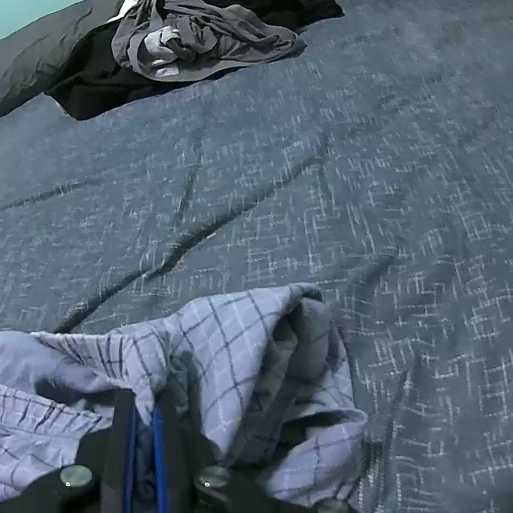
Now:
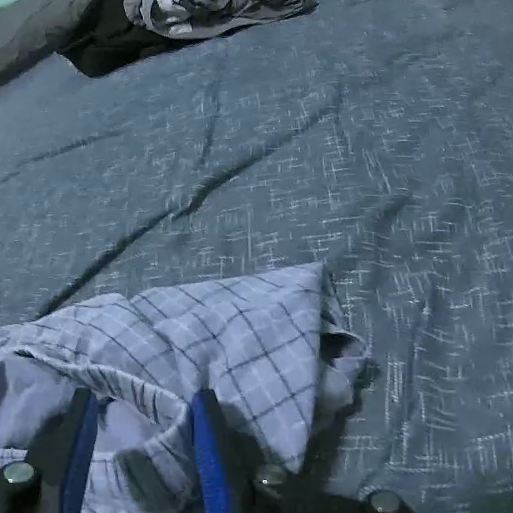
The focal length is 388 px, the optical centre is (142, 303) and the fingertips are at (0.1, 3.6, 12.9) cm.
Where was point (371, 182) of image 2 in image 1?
[355, 240]
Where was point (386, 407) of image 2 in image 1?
[360, 488]
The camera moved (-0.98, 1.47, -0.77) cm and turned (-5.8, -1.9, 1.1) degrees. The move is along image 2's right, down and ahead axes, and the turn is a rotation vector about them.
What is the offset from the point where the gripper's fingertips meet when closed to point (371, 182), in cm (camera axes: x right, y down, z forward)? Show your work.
Same point in image 1: (355, 240)
Lens distortion: too large to triangulate
Depth by eye: about 19.0 cm
Right of the camera: about 13.4 cm
Down from the camera: about -7.1 cm
Offset = (right, down, depth) - fingertips = (13.4, -7.1, 19.0) - (0.1, 3.6, 12.9) = (13.3, -10.7, 6.1) cm
Between the fingers? no
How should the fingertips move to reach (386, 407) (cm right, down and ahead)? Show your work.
Same point in image 1: (360, 488)
Lens distortion: too large to triangulate
Depth by eye: about 12.7 cm
Right of the camera: about 9.6 cm
Down from the camera: about 4.1 cm
Offset = (right, down, depth) - fingertips = (9.6, 4.1, 12.7) - (0.1, 3.6, 12.9) = (9.5, 0.5, -0.2) cm
Between the fingers? no
